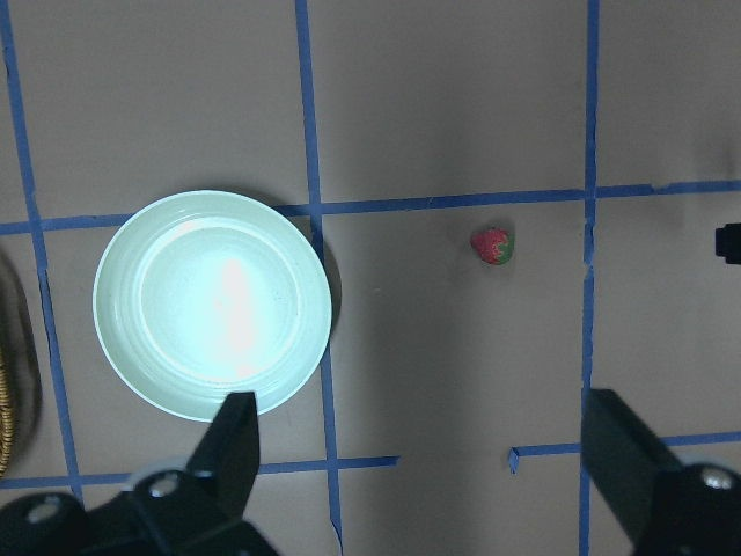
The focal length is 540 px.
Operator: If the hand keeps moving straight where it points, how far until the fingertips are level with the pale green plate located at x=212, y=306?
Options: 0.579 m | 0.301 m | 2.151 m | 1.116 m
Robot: 0.301 m
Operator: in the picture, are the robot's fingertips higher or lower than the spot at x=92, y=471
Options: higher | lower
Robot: higher
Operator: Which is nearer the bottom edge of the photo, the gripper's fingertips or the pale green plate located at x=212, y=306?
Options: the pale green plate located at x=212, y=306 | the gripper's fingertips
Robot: the gripper's fingertips
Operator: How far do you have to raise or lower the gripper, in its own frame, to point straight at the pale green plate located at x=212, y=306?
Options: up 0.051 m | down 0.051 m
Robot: down 0.051 m
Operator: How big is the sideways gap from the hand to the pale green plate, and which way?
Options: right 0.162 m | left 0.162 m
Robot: left 0.162 m
